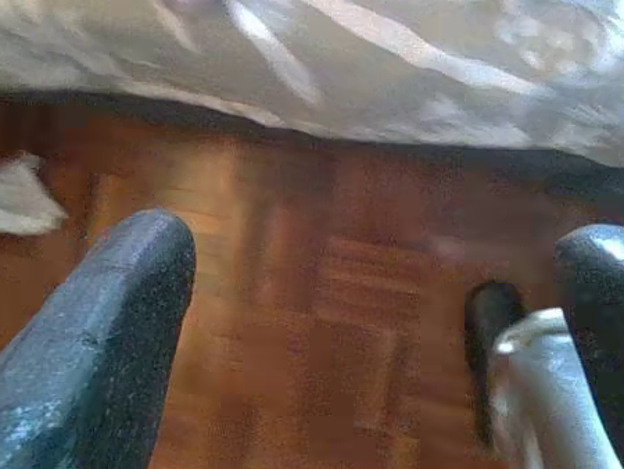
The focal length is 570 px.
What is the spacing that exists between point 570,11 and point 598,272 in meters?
0.192

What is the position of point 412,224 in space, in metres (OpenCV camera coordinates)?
(0.123, -0.013, 0.680)

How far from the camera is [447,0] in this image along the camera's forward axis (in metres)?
0.242

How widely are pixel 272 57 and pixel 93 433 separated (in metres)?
0.254

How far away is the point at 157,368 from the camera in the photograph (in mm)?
85

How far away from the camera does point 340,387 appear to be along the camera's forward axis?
71.1cm

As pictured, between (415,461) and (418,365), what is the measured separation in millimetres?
121

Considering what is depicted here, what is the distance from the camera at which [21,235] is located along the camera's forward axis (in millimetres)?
809

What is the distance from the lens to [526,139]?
337mm

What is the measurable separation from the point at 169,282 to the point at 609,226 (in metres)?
0.073

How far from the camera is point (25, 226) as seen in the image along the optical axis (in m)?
0.803

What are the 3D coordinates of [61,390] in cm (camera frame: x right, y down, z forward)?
(-2.5, 1.6, 5.8)

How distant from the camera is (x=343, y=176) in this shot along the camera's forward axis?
0.691 meters

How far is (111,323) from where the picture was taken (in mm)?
67

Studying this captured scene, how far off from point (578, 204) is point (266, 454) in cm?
50.0

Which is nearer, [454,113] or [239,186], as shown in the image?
[454,113]

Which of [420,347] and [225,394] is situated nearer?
[420,347]

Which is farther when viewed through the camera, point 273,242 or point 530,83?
point 273,242

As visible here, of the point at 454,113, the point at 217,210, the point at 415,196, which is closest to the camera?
the point at 454,113

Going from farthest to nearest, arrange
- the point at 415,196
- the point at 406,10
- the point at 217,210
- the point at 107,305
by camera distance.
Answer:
the point at 217,210
the point at 415,196
the point at 406,10
the point at 107,305

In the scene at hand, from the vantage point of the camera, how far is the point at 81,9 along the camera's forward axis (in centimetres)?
28.8

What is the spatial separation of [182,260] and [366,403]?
2.134 feet

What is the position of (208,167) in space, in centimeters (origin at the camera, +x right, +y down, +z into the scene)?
(-13.4, -8.7, 72.9)
